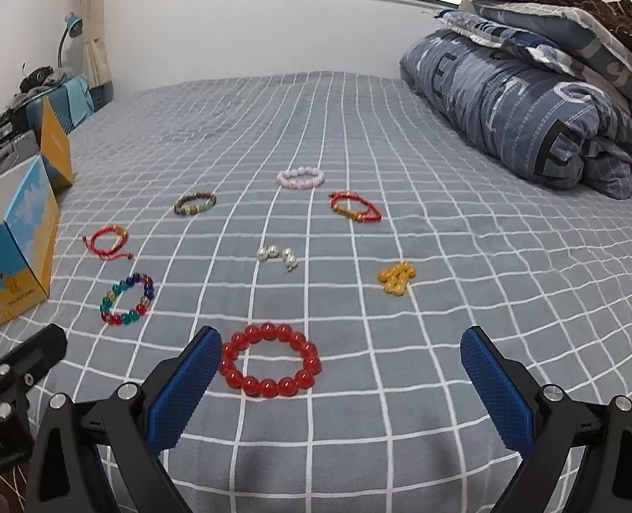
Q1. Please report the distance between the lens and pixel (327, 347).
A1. 21.7 cm.

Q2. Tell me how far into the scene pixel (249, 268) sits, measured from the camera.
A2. 28.3 cm.

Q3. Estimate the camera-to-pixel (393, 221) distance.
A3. 34.1 cm.

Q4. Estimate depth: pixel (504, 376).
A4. 7.2 cm.

